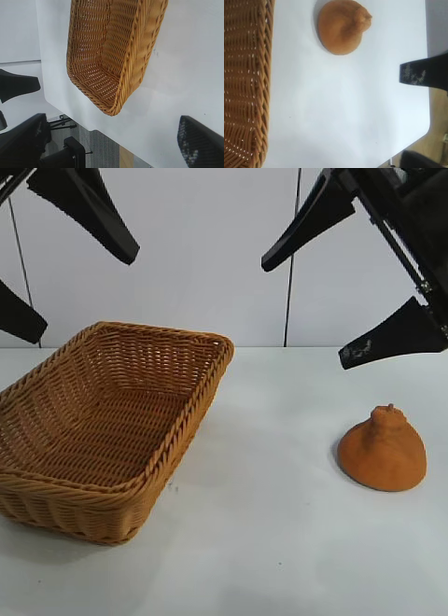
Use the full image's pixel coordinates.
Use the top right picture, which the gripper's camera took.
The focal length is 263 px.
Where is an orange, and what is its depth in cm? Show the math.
Pixel: (342, 26)
Endpoints: (314, 27), (369, 27)
Apparent size = 369 − 314 = 55 px
Actual size ≈ 8.7 cm
Depth = focal length × actual size / apparent size = 263 × 8.7 / 55 = 41.6 cm
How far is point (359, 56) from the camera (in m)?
0.50
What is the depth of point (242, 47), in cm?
26.6
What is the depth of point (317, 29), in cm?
42.3
